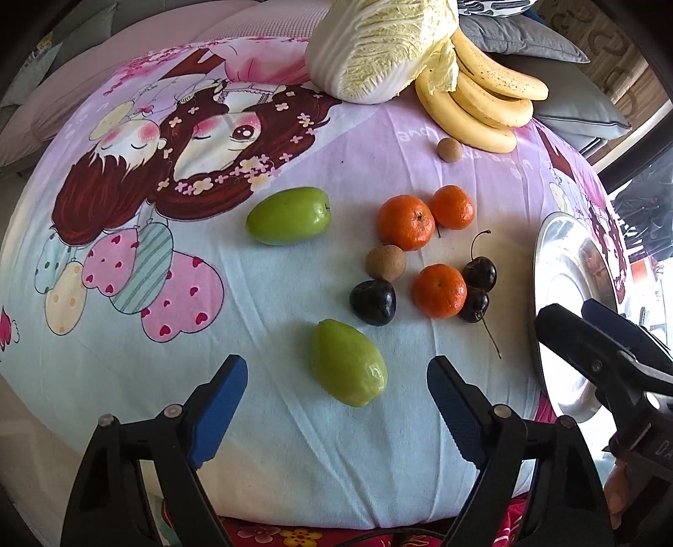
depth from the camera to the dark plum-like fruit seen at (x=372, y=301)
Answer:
Estimated at 15.2 cm.
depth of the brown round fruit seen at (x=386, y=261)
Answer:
Estimated at 15.9 cm.
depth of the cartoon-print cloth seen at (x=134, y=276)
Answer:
Estimated at 14.7 cm.
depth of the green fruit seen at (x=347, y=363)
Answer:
Estimated at 13.1 cm.
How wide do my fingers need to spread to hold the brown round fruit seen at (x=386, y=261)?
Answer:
It's about 2.6 cm across.
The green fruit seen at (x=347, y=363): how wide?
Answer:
Just about 5.0 cm.
